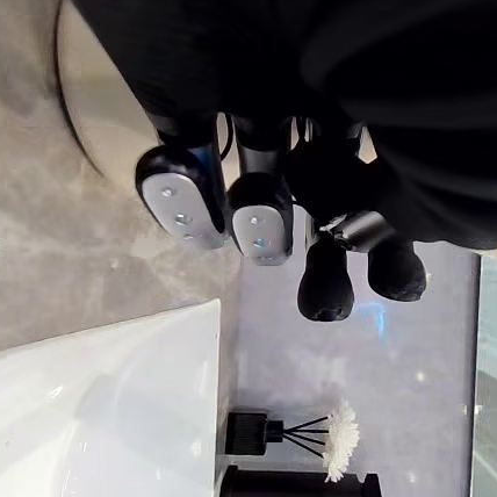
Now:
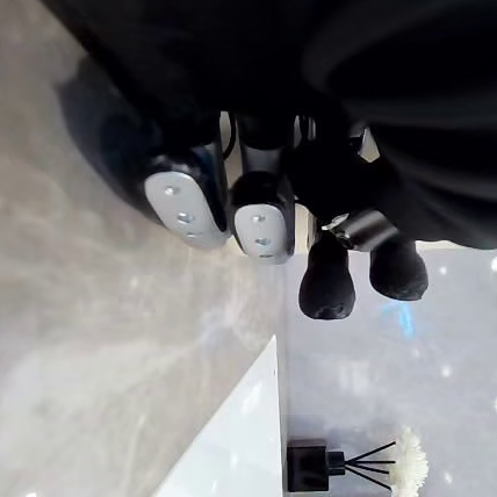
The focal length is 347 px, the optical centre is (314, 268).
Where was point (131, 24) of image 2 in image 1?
on the gripper
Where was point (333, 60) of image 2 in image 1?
on the gripper
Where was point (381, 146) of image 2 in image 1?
on the gripper
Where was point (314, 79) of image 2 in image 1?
on the gripper
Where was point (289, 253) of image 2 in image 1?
on the gripper
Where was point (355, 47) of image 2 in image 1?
on the gripper
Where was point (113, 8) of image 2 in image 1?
on the gripper
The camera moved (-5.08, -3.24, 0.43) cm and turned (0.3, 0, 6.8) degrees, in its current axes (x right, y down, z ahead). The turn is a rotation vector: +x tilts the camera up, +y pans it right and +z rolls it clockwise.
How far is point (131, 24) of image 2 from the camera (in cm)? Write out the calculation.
Match in image 1: it moves with the camera, so can't triangulate
Depth ≈ 5.7 cm
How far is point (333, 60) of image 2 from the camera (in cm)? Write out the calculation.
Match in image 1: it moves with the camera, so can't triangulate
Depth ≈ 5.5 cm
